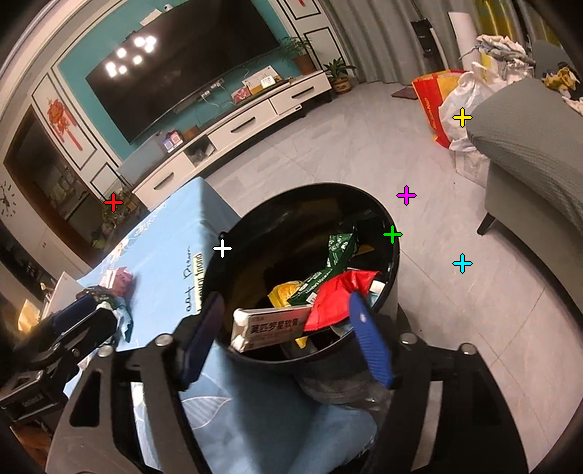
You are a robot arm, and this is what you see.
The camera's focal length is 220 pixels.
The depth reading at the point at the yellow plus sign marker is 0.489 metres.
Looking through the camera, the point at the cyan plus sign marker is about 0.498 metres away.
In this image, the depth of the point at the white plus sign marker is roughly 0.288 metres.
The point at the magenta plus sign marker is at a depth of 0.758 metres.
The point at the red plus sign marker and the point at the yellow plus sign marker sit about 2.574 metres from each other.
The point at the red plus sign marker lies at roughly 1.679 metres from the camera.
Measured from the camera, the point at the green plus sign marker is 0.183 metres away.
